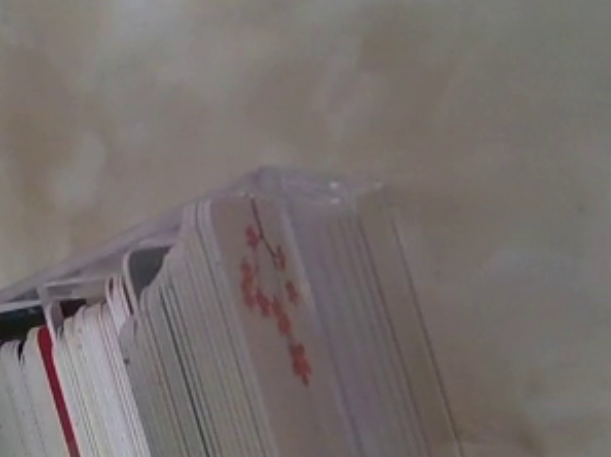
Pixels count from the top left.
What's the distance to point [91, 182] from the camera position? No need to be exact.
Approximately 21 centimetres
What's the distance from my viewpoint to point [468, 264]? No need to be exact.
Approximately 15 centimetres
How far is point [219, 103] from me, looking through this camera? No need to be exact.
Approximately 18 centimetres
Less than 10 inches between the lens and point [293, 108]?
Yep
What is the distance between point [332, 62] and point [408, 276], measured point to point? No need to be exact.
Approximately 4 centimetres
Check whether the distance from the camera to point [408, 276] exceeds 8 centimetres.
Yep
